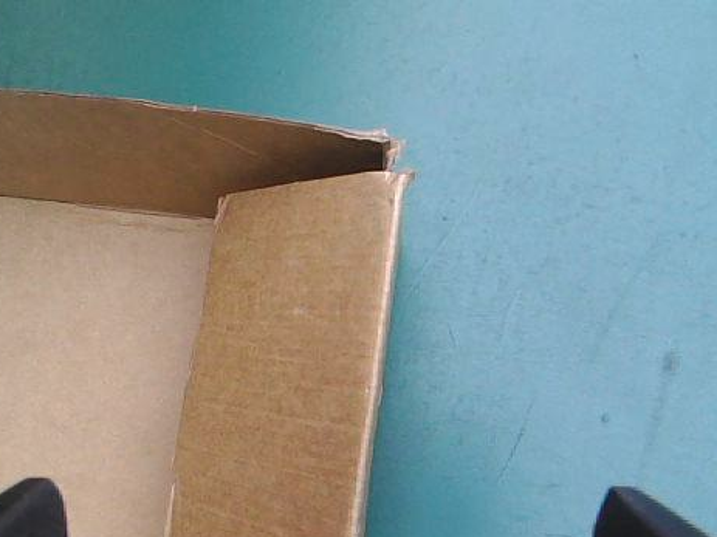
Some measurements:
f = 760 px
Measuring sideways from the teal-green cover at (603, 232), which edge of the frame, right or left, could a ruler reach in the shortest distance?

Right

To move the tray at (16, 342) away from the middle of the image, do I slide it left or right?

Left

